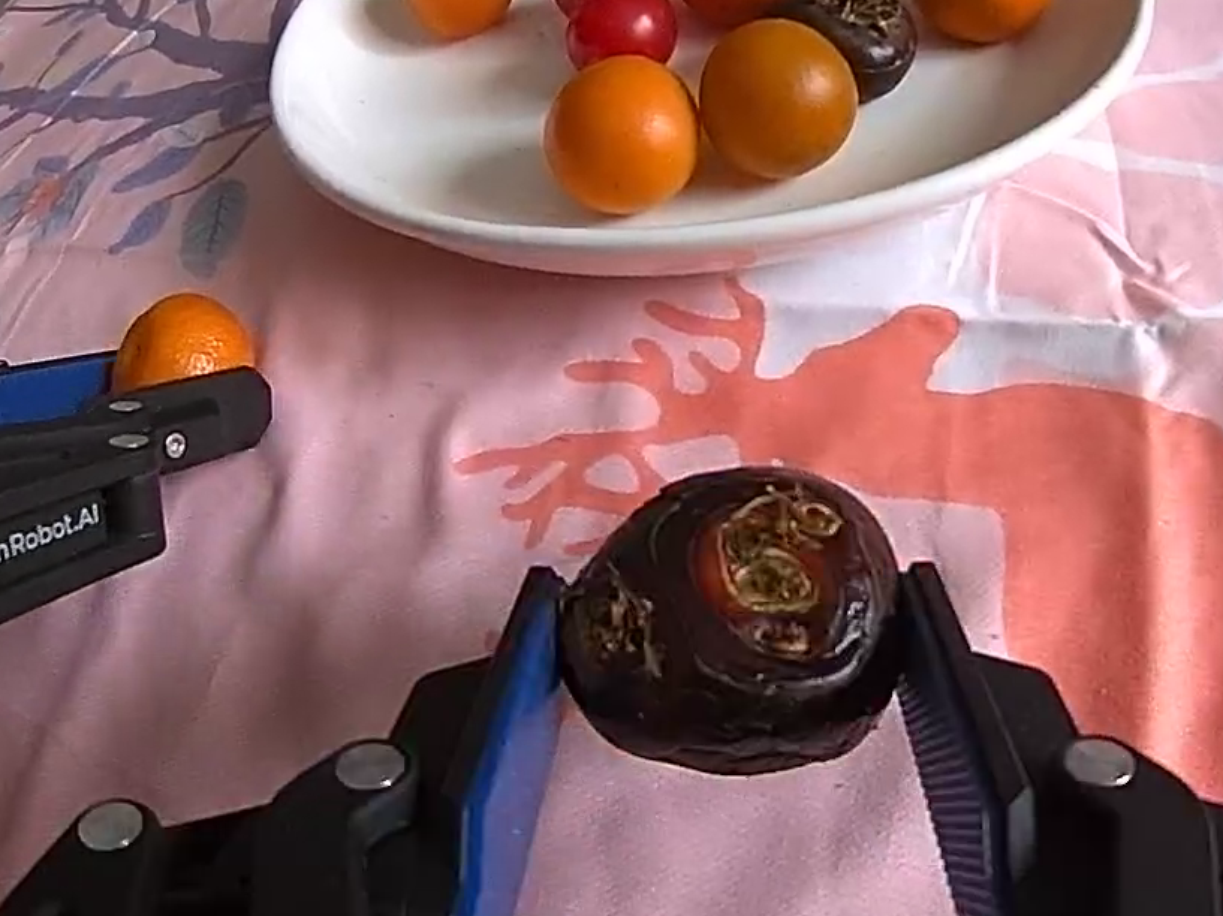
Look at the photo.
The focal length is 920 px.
Q1. check: width of the dark wrinkled fruit < 6 cm?
A1. Yes.

Q2. Ranking the dark wrinkled fruit and the white oval plate by distance from the camera, which comes out farther?
A2. The white oval plate.

